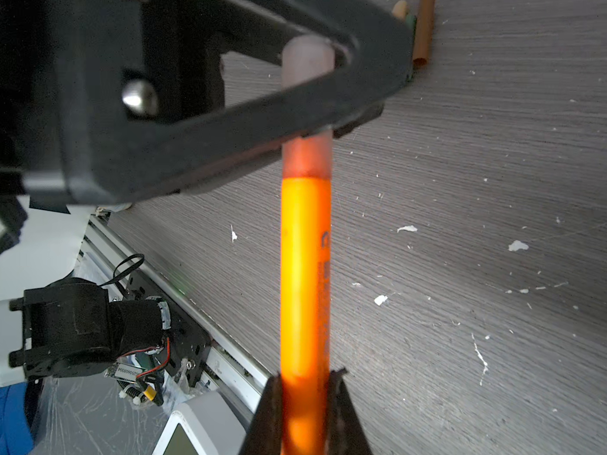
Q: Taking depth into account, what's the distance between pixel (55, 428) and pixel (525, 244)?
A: 77 cm
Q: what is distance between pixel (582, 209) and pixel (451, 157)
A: 9 cm
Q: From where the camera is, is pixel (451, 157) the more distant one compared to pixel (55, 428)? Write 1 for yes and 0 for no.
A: 0
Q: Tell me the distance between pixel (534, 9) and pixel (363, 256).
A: 22 cm
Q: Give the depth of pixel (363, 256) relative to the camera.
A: 26 cm
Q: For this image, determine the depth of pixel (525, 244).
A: 20 cm
